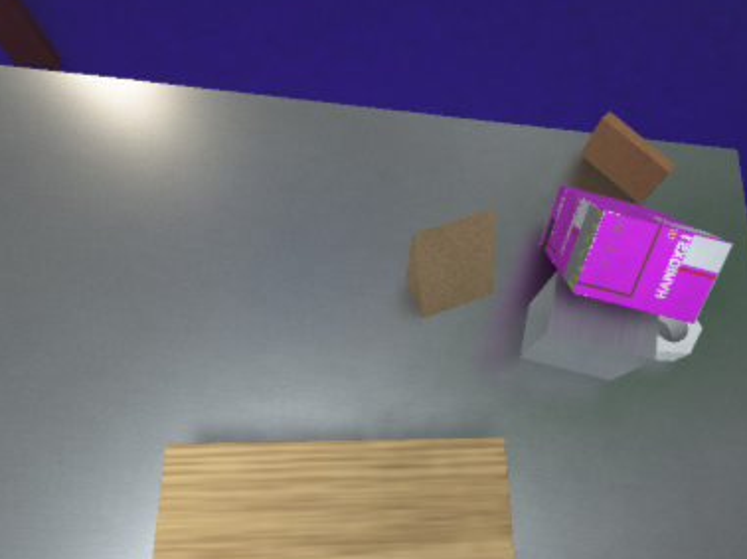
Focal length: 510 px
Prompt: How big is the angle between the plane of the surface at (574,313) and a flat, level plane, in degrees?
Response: 0

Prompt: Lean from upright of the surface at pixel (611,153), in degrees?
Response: 0

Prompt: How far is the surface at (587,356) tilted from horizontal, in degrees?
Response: 90

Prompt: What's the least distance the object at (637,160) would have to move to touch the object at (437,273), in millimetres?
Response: 129

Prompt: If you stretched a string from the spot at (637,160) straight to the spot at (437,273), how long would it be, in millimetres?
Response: 177

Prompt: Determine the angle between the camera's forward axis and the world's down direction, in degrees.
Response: 24

